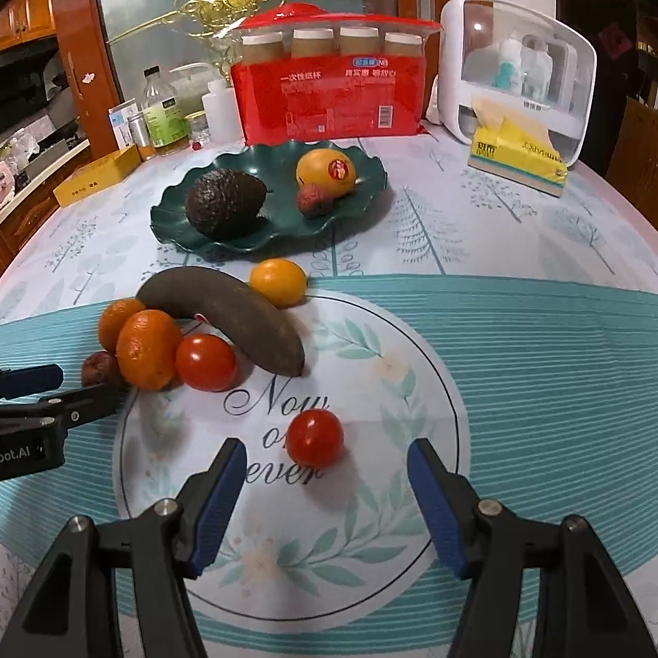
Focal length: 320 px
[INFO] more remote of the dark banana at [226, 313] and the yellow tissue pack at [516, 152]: yellow tissue pack
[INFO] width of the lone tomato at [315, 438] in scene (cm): 2.7
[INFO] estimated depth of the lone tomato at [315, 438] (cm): 13.6
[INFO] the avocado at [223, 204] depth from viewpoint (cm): 21.7
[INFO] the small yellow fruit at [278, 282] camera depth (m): 0.190
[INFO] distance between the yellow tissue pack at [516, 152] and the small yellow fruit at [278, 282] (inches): 14.1
